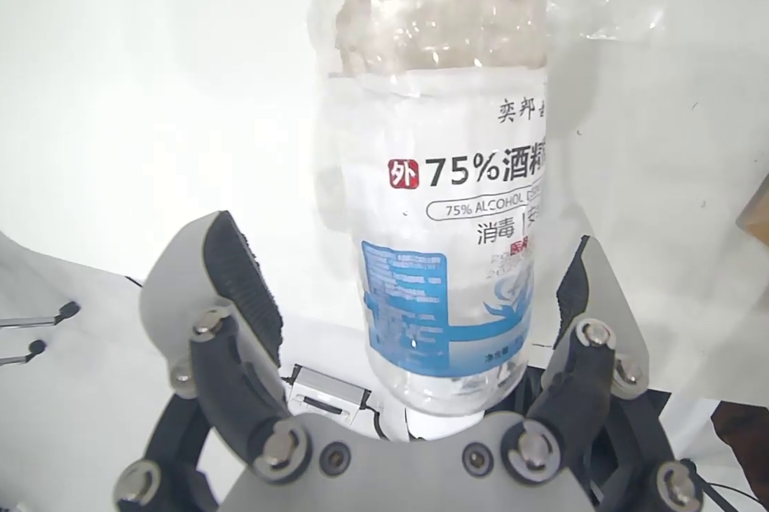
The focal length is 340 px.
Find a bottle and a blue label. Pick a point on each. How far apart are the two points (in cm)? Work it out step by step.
Bottle: at (427, 20), depth: about 6.8 cm
Blue label: at (411, 331), depth: about 10.1 cm
Offset across the image: about 7.4 cm
Depth offset = 10.1 - 6.8 = 3.3 cm
Straight-line distance = sqrt(offset across the image^2 + depth offset^2) = sqrt(7.4^2 + 3.3^2) = 8.1 cm
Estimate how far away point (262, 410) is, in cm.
6.9
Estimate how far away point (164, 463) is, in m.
0.067
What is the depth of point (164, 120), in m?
0.148
